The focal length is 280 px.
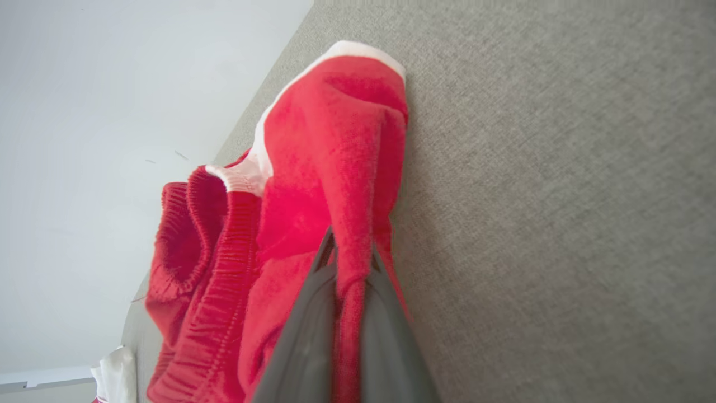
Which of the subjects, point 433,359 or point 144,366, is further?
point 144,366

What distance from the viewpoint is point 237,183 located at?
13.8 cm

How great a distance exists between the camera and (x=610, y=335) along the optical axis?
0.071 m

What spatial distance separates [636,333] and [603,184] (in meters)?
0.041

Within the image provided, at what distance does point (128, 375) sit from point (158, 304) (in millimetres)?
325

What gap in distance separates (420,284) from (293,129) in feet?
0.279

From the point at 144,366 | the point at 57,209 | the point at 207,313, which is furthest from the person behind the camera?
the point at 57,209

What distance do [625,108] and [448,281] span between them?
0.247 feet

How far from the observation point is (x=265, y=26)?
33.0 cm

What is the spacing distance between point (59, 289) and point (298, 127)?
0.823m

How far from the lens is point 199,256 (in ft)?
0.469

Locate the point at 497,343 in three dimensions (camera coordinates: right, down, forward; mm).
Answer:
(45, 39, 88)

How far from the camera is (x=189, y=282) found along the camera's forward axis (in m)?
0.131

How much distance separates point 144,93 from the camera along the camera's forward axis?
13.86 inches

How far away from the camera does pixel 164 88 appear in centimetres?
35.4

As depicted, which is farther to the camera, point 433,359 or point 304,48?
point 304,48

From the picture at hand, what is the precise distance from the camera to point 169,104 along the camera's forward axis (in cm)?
37.1

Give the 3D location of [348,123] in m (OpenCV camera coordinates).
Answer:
(-0.004, -0.037, 0.101)

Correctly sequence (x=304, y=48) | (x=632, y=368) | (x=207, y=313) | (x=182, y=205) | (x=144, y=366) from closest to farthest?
(x=632, y=368) < (x=207, y=313) < (x=182, y=205) < (x=304, y=48) < (x=144, y=366)

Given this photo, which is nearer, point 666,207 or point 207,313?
point 666,207

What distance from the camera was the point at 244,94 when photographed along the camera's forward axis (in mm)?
387

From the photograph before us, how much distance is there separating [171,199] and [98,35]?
12.30 inches

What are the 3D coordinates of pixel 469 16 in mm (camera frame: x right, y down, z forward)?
(48, -90, 118)
